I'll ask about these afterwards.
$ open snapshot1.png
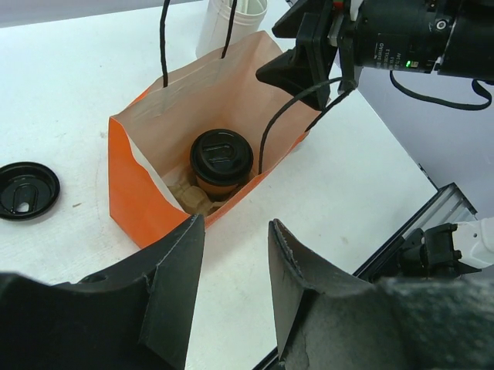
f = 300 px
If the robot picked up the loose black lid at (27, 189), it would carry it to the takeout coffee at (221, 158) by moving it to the right in the frame.
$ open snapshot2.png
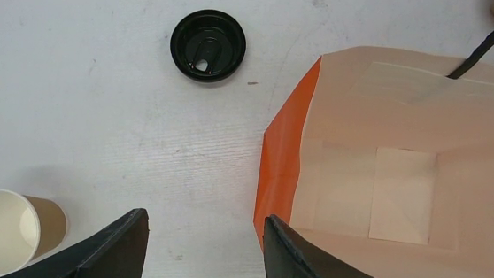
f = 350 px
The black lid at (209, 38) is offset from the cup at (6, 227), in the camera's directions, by 24.1 cm to the right, 23.1 cm up and 1.7 cm forward.
